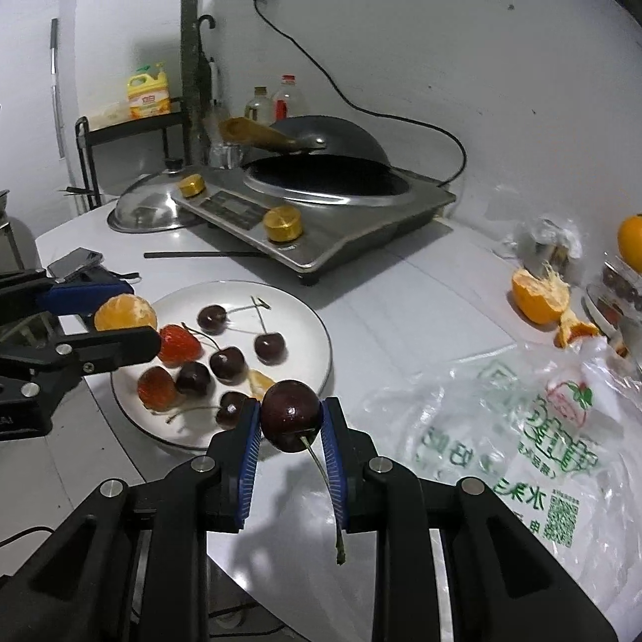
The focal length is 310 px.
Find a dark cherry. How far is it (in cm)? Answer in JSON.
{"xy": [289, 416], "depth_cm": 10.7}
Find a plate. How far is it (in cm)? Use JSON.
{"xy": [309, 358], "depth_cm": 25.4}
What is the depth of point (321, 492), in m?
0.19
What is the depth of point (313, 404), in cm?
11.1
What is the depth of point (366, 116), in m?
0.58
